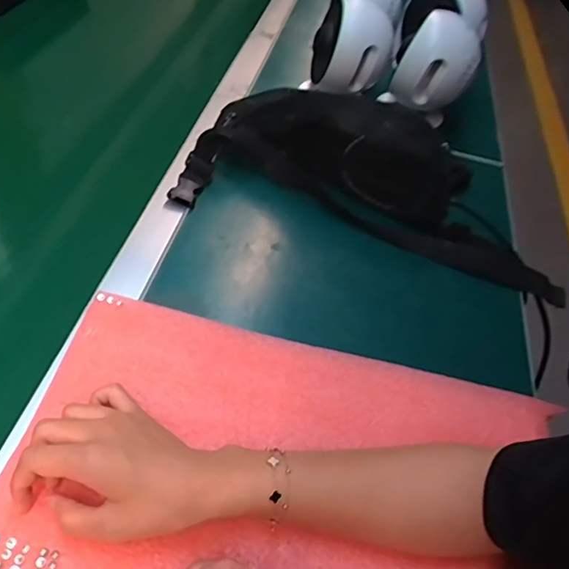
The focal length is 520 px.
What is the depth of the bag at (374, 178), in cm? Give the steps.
Edges: (166, 192), (566, 300)
Physical size: about 43.5 cm
Apparent size = sqrt((566 - 166)^2 + (300 - 192)^2) = 414 px
Distance = focal length * physical size / apparent size = 520 * 43.5 / 414 = 54.6 cm
